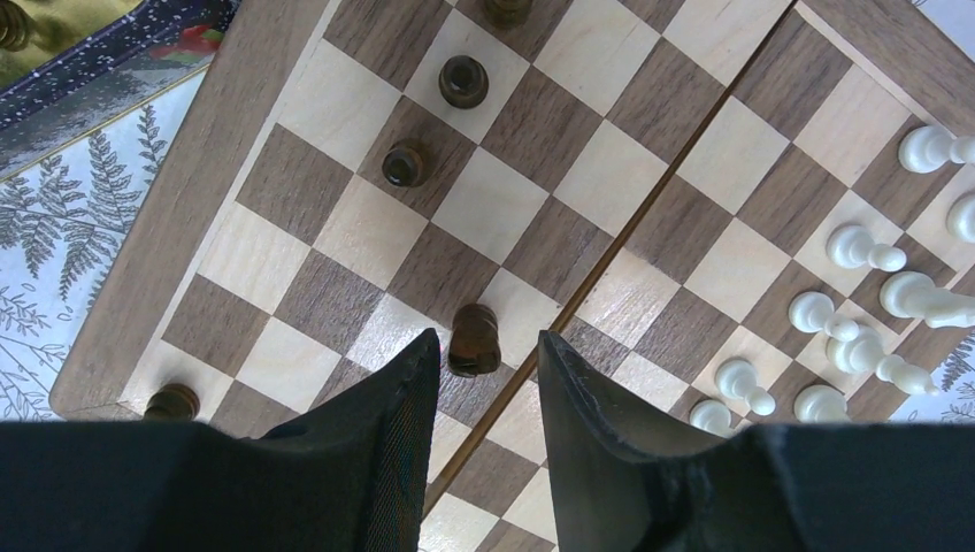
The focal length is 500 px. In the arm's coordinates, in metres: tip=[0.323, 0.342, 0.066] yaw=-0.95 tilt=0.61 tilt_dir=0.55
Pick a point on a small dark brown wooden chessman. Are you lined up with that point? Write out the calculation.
Small dark brown wooden chessman: pixel (475, 347)
Where the gripper would land if it went straight down: (488, 328)
Offset right in the picture ≈ -0.004 m
Offset up in the picture ≈ -0.004 m
Picture right, in the arm's axes = (cos(yaw), sin(yaw)) = (cos(-0.95), sin(-0.95)) = (0.582, -0.813)
Picture up, in the arm's axes = (-sin(yaw), cos(yaw)) = (0.813, 0.582)
Move = offset right * picture right + offset up * picture up = -0.004 * (0.582, -0.813) + (-0.004) * (0.813, 0.582) = (-0.006, 0.001) m
Goal = tip + move = (0.323, 0.342) + (-0.006, 0.001) = (0.317, 0.343) m
Length of the move = sqrt((-0.006)^2 + 0.001^2) = 0.006 m
Lined up (within 0.02 m)? 0.006 < 0.02, so yes
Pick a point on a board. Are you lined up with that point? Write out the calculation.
Board: pixel (647, 171)
Where the gripper would land if it went straight down: (488, 328)
Offset right in the picture ≈ 0.057 m
Offset up in the picture ≈ 0.048 m
Picture right, in the arm's axes = (cos(yaw), sin(yaw)) = (cos(-0.95), sin(-0.95)) = (0.582, -0.813)
Picture up, in the arm's axes = (-sin(yaw), cos(yaw)) = (0.813, 0.582)
Move = offset right * picture right + offset up * picture up = 0.057 * (0.582, -0.813) + 0.048 * (0.813, 0.582) = (0.072, -0.018) m
Goal = tip + move = (0.323, 0.342) + (0.072, -0.018) = (0.395, 0.324) m
Length of the move = sqrt(0.072^2 + (-0.018)^2) = 0.074 m
Lined up (within 0.02 m)? 0.074 >= 0.02, so no
